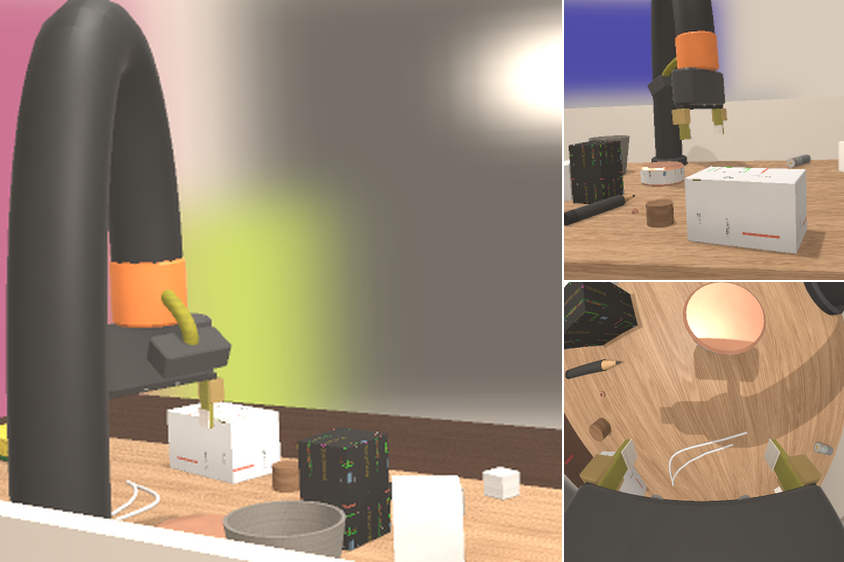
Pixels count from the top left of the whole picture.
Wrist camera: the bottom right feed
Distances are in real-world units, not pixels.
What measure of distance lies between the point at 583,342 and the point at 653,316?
0.299 feet

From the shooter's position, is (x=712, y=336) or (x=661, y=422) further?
(x=661, y=422)

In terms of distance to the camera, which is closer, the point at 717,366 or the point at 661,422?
the point at 717,366

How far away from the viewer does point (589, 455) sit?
5.220 ft

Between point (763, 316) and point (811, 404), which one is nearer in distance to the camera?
point (763, 316)

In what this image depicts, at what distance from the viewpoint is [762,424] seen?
194 millimetres

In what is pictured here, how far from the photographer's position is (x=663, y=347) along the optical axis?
0.143 metres

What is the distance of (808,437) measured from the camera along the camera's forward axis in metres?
0.207

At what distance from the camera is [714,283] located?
0.259 feet

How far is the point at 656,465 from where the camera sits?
240 millimetres

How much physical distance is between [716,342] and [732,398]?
3.25 inches

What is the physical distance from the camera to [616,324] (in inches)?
3.71

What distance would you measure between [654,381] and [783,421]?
205 mm

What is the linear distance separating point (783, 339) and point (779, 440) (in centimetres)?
16.4

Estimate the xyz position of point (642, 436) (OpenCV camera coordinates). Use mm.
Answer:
(-103, 24, 206)

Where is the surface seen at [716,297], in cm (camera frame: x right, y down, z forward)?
(1.3, -11.8, 8.8)

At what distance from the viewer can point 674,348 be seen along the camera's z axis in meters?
0.144
